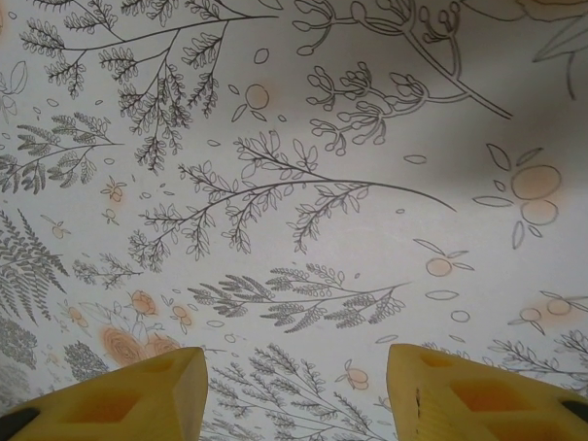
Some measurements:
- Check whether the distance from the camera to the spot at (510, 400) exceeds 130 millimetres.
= Nope
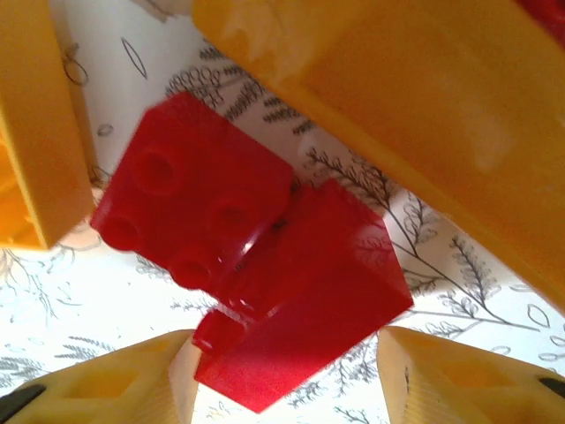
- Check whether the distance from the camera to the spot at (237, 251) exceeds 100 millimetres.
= Nope
